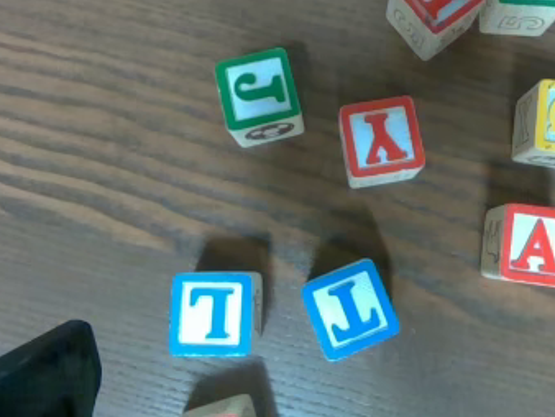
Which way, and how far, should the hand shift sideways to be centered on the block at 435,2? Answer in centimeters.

3.6 cm right.

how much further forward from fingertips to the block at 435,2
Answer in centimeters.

16.0 cm.

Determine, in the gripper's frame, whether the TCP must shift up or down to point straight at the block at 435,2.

Up.

